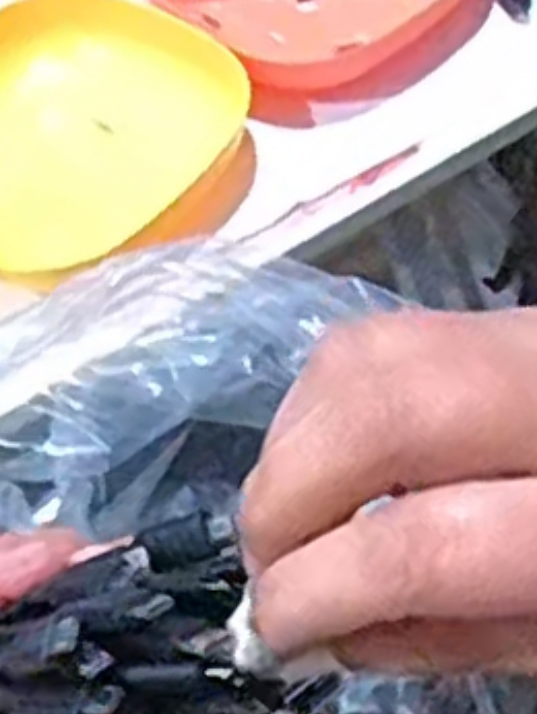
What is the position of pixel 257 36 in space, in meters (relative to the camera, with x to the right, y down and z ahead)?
(-0.005, -0.137, 0.565)

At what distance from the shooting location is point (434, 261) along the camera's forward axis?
3.143 feet

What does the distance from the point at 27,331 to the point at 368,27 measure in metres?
0.257

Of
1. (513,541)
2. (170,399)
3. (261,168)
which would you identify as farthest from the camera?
(261,168)

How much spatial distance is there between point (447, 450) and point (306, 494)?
2.5 centimetres

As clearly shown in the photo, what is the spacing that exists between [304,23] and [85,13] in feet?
0.314

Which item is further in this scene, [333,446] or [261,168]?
[261,168]

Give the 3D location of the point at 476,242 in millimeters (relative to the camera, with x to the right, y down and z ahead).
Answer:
(153, -83, 943)

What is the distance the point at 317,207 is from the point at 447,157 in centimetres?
5.7

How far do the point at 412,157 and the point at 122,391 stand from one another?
20.5cm

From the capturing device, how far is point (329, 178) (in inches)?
20.42

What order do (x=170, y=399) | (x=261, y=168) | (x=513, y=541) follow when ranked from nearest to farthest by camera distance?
(x=513, y=541) < (x=170, y=399) < (x=261, y=168)

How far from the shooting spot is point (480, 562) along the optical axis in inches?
7.92

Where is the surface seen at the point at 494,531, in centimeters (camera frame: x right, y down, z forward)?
(3.7, 2.9, 20.2)

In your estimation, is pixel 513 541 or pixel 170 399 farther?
pixel 170 399

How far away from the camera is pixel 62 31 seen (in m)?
0.530

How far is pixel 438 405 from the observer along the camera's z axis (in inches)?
8.13

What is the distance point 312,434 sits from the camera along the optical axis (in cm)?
21.2

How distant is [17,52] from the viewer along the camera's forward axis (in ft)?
1.737

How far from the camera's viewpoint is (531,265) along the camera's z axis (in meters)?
0.728

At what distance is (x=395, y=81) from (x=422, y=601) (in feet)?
1.264

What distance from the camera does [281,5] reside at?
57.3 cm

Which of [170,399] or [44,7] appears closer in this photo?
[170,399]
